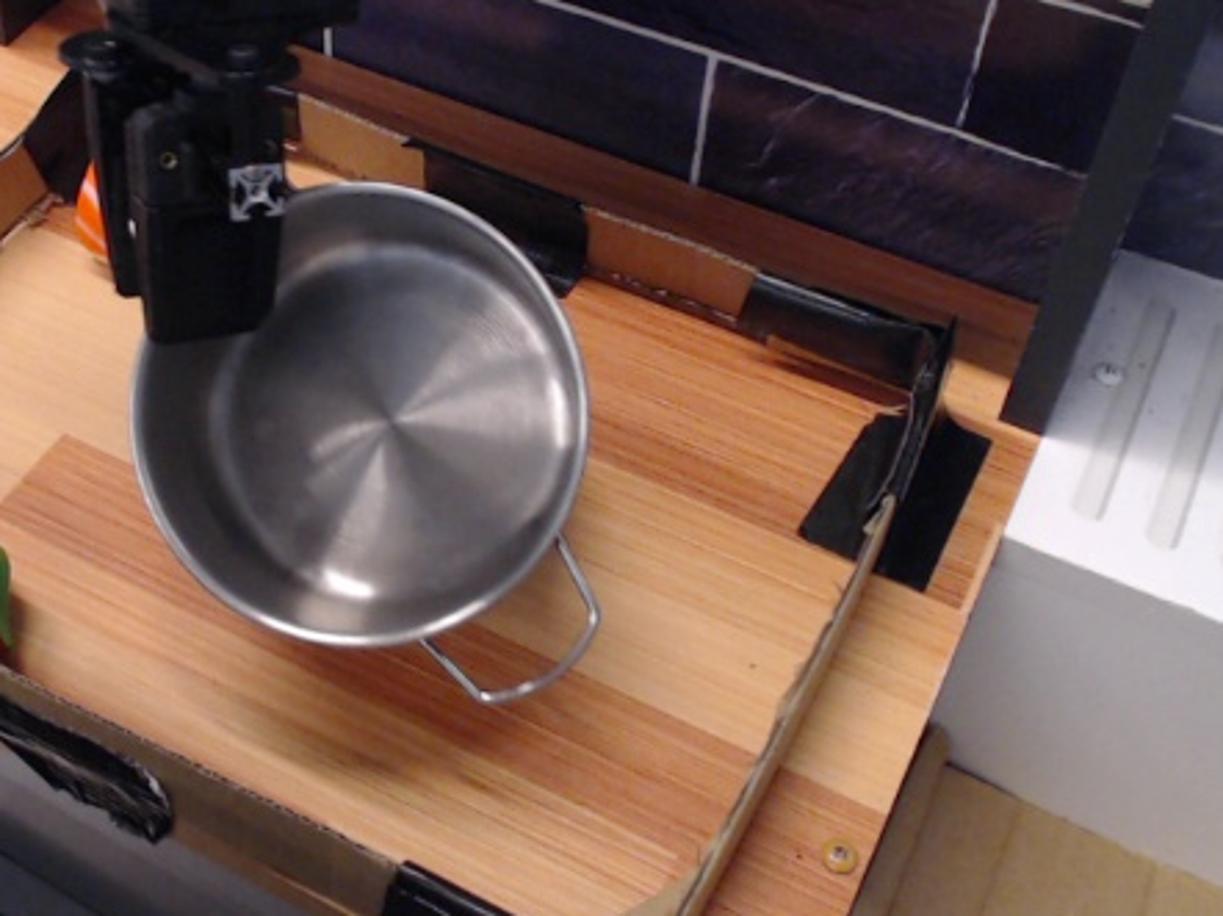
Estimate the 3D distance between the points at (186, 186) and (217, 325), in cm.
3.6
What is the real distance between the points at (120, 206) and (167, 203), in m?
0.045
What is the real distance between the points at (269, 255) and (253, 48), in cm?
4.7
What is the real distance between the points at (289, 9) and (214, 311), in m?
0.064
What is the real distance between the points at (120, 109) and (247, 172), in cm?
6.3
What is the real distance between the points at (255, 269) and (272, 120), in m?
0.036
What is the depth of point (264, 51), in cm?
31.2
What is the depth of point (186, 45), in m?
0.316
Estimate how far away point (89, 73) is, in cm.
35.8
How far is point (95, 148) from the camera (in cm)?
36.3
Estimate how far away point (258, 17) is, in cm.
33.3
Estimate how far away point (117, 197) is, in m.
0.366
